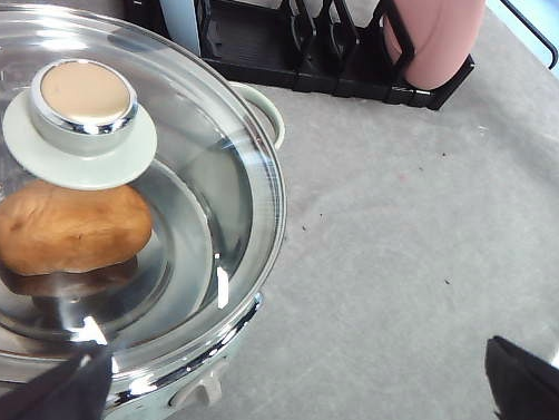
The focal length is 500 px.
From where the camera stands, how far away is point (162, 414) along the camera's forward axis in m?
0.300

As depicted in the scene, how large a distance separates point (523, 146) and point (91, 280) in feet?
2.004

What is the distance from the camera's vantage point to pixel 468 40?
53.5cm

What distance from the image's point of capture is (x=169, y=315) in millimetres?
365

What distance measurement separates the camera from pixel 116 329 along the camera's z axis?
1.155 ft

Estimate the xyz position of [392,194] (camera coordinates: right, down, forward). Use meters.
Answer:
(0.127, -0.018, 0.564)

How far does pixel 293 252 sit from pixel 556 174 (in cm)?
45.1

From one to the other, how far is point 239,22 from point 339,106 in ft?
0.504

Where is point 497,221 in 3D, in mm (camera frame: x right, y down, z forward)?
(265, 13, 604)

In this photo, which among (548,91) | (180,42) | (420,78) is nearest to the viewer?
(180,42)

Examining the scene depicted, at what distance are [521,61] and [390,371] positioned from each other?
2.121ft

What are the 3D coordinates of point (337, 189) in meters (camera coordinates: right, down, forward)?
(0.063, -0.022, 0.540)

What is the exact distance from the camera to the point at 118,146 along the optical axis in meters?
0.256

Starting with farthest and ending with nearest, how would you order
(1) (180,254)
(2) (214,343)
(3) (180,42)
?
(3) (180,42) → (1) (180,254) → (2) (214,343)

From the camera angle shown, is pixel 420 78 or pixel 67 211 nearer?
pixel 67 211

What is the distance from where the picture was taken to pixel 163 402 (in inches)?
10.96

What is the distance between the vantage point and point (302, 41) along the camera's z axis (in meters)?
0.591

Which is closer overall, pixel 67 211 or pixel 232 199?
pixel 67 211

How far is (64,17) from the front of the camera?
341 mm

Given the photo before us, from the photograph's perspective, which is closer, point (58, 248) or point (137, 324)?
point (58, 248)

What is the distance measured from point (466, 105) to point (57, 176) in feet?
2.015

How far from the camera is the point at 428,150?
0.630 m

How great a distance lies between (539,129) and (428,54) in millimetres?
294
